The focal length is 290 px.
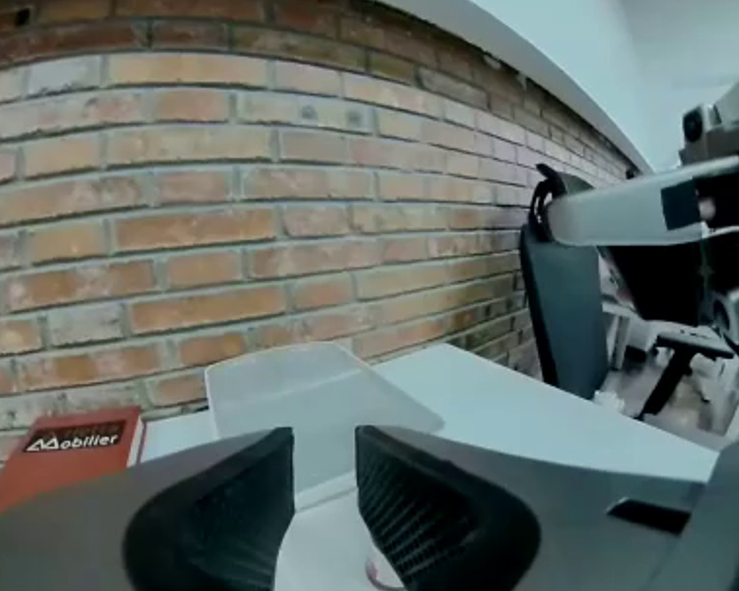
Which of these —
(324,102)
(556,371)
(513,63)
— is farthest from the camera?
(513,63)

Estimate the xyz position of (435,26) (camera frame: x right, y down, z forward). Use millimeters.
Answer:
(168, -582, 508)

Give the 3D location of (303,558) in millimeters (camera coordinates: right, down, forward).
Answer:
(-45, 215, 189)

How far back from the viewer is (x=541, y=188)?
677 millimetres

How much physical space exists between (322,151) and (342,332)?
1.000 ft

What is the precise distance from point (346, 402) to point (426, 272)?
361 millimetres

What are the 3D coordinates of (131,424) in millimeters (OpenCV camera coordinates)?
(-291, 167, 278)

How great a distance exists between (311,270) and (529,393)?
39.9 cm

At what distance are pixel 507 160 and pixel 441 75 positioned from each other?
0.944 feet

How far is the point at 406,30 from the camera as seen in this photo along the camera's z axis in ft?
1.550

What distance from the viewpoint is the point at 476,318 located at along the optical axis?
721mm

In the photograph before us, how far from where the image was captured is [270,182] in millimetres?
392

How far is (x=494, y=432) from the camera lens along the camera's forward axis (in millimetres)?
366

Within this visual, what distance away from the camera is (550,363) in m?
0.544

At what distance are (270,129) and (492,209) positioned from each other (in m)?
0.544

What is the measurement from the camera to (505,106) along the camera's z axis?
0.679 meters

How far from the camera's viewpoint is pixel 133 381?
32.3 centimetres

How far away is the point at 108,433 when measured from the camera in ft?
0.821

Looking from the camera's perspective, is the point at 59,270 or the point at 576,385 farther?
the point at 576,385

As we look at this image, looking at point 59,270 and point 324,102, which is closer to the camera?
point 59,270

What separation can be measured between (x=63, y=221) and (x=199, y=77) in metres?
0.269

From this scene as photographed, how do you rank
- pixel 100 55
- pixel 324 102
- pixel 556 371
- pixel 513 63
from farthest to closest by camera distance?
pixel 513 63 > pixel 556 371 > pixel 324 102 > pixel 100 55
